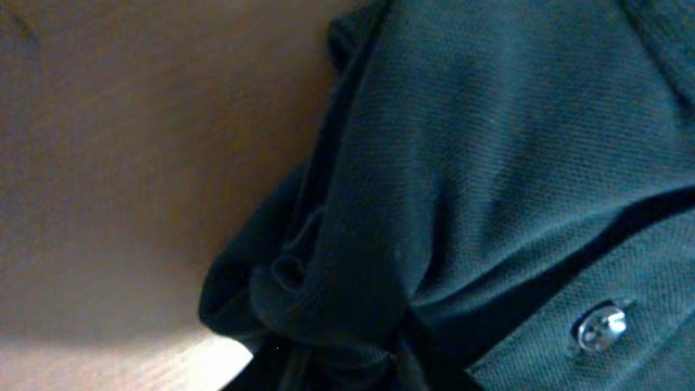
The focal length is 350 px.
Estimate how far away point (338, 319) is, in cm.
7.9
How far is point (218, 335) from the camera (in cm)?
9.4
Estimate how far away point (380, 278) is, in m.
0.083
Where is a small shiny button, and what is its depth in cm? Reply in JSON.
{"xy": [601, 325], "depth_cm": 11.4}
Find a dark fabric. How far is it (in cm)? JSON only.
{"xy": [467, 163], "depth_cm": 9.0}
